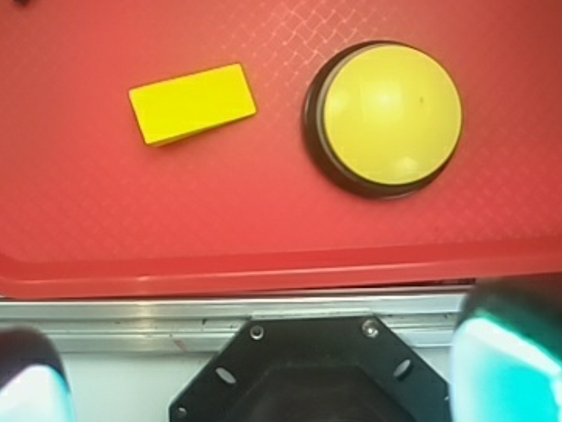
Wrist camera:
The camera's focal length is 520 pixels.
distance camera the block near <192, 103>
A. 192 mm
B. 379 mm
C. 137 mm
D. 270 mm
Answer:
D
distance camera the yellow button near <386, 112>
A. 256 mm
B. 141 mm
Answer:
A
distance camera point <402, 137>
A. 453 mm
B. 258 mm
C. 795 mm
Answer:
B
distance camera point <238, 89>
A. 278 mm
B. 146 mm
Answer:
A
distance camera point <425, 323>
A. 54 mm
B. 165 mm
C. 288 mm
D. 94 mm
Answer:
C
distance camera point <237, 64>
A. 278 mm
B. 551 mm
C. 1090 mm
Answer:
A
